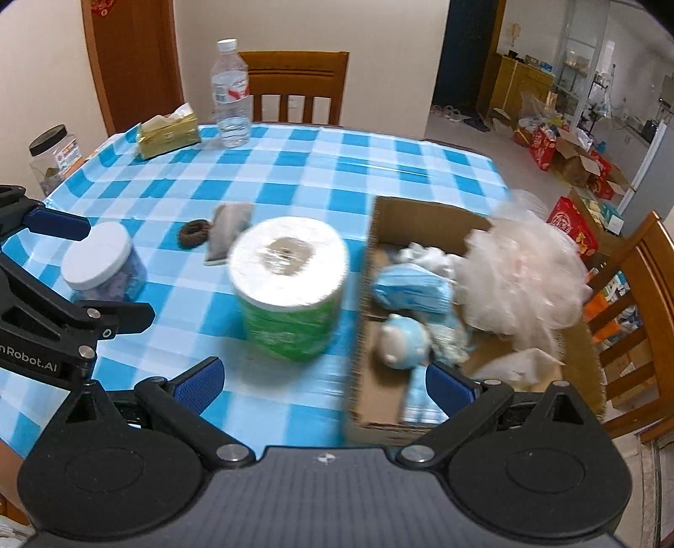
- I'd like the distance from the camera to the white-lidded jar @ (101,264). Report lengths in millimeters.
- roughly 276 mm
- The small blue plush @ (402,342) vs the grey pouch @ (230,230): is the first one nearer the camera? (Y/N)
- Y
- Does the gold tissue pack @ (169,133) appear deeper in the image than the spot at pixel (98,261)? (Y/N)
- Y
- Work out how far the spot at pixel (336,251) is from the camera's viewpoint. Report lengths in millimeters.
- roughly 258 mm
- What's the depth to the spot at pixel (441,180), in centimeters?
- roughly 52.2 cm
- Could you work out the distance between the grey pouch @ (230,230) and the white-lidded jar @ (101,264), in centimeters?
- roughly 16.2 cm
